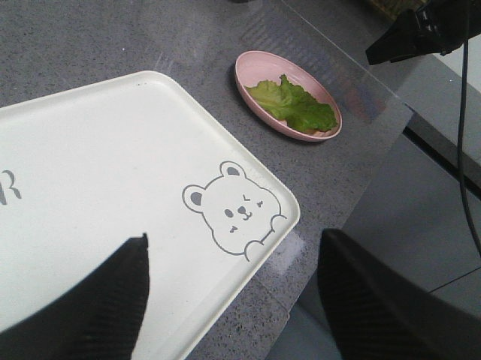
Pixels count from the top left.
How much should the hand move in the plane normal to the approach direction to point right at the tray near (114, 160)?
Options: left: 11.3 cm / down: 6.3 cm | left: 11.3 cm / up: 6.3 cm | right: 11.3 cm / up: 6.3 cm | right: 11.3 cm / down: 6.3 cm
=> left: 11.3 cm / down: 6.3 cm
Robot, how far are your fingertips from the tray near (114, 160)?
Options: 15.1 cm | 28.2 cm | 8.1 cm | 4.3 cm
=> 28.2 cm
